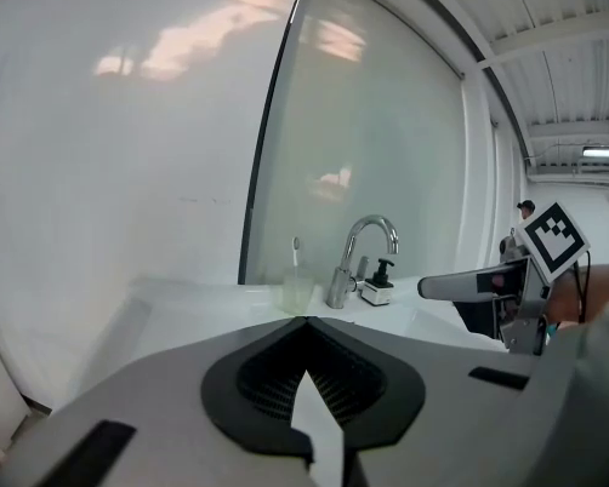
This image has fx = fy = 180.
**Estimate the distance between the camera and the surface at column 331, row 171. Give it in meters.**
0.636 metres

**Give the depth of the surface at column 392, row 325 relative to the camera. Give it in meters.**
0.519 metres

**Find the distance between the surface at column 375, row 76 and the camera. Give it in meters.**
0.639 metres

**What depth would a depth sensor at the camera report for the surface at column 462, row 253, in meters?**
1.171 metres

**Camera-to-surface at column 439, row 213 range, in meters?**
0.968 metres

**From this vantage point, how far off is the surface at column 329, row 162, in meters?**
0.626 metres

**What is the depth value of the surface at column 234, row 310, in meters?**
0.391 metres

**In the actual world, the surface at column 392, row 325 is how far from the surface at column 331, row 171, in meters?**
0.562 metres

